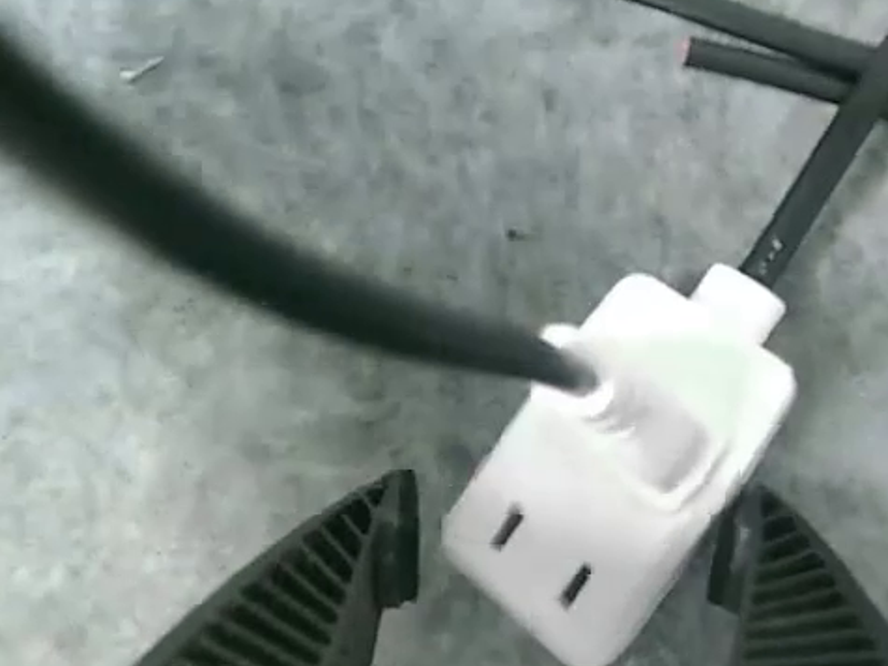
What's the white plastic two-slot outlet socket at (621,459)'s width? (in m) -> 0.030 m
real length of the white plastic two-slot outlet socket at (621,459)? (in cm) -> 6.0 cm
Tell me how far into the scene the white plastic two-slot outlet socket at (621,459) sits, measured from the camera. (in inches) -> 4.5 in
